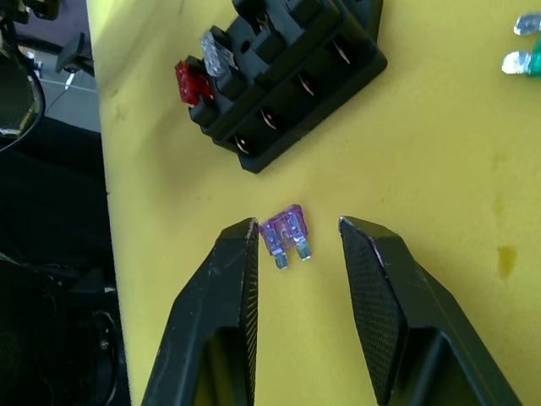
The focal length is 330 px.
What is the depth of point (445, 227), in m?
0.09
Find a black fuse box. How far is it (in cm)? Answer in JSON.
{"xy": [305, 54], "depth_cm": 10.2}
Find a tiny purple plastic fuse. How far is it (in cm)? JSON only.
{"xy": [284, 232], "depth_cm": 11.9}
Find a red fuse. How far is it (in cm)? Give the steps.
Position in the image: (194, 85)
Opposite edges: (179, 86), (206, 78)
Span in the image = √((206 - 179)² + (86 - 78)²) = 28 px
Real span ≈ 1.0 cm
Depth = focal length · real span / span in the image = 330 · 1.0 / 28 = 11.8 cm
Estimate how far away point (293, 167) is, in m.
0.13
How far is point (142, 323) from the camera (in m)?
0.18
